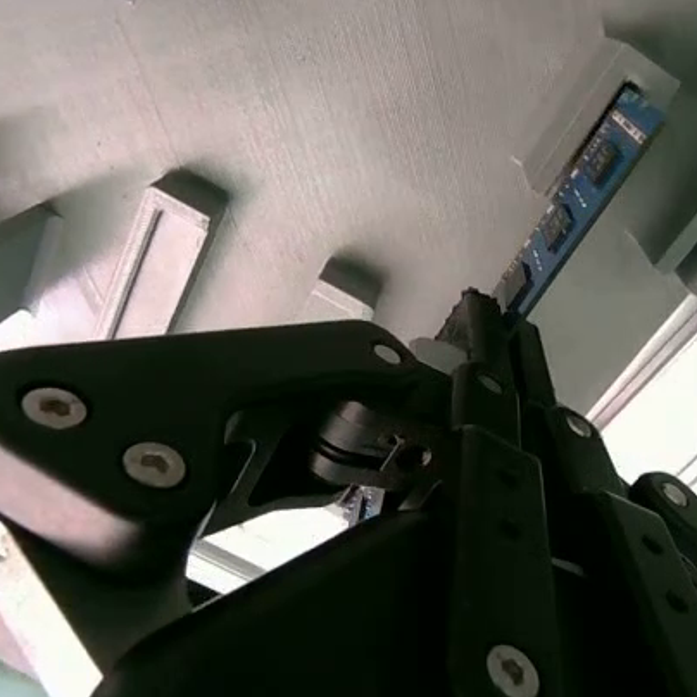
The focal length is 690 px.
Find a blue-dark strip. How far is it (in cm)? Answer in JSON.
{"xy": [630, 121], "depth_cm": 13.9}
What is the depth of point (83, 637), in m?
0.066
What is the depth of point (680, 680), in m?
0.074
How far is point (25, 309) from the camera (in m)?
0.198
